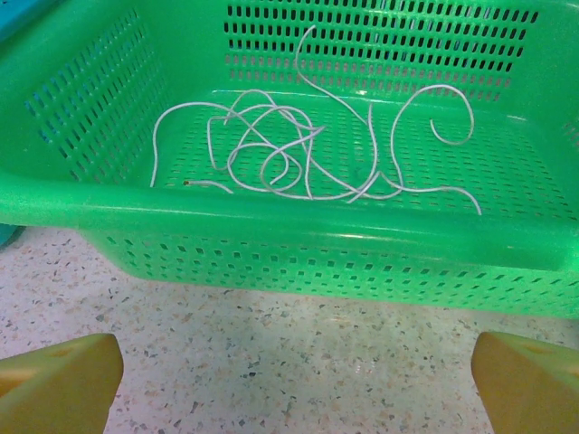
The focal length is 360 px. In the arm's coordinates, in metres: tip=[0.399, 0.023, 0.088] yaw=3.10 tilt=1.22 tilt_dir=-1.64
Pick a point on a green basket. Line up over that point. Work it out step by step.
Green basket: at (317, 245)
Spot straight below the gripper: (284, 427)
Offset right in the image ≈ 0.005 m
Offset up in the image ≈ 0.024 m
Image right, in the arm's axes = (cos(yaw), sin(yaw)) = (cos(3.10), sin(3.10)) = (-0.999, 0.042)
Image up, in the arm's axes = (-sin(yaw), cos(yaw)) = (-0.042, -0.999)
Move = offset right × image right + offset up × image up = 0.005 × (-0.999, 0.042) + 0.024 × (-0.042, -0.999) = (-0.006, -0.024) m
Goal = tip + move = (0.399, 0.023) + (-0.006, -0.024) = (0.393, -0.001) m
Length of the move = √((-0.006)² + (-0.024)²) = 0.025 m
Lined up to begin with (within 0.02 m)? 0.025 ≥ 0.02, so no
